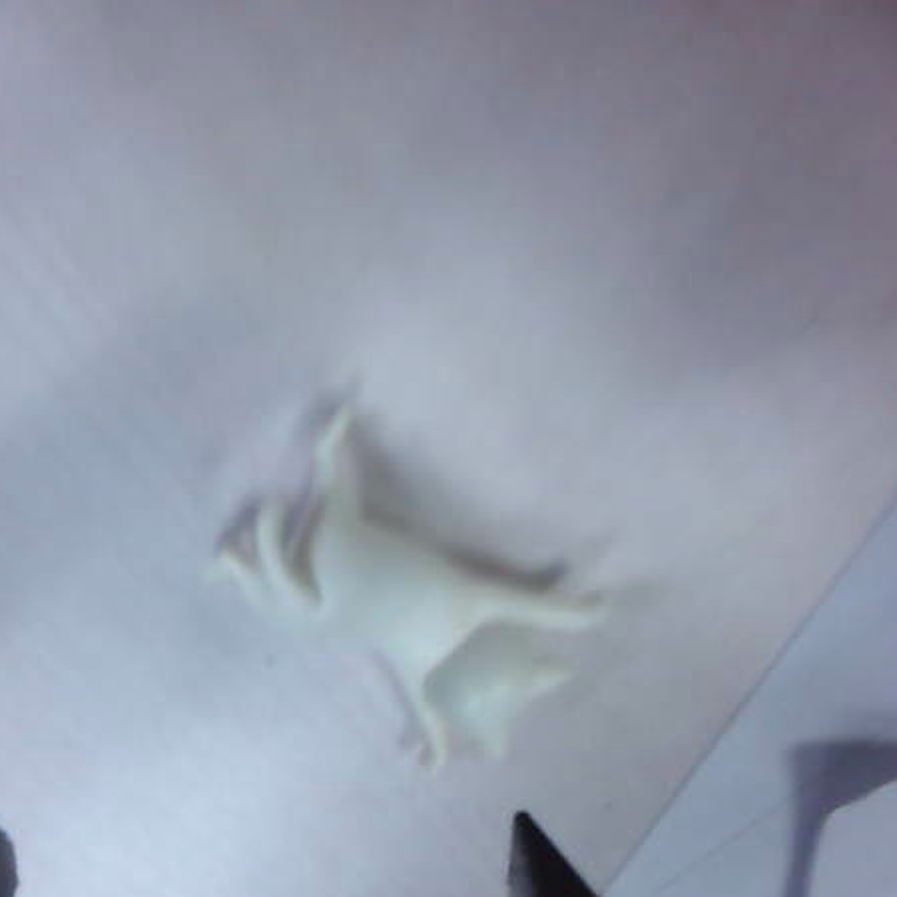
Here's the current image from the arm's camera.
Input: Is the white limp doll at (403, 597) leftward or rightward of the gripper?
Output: right
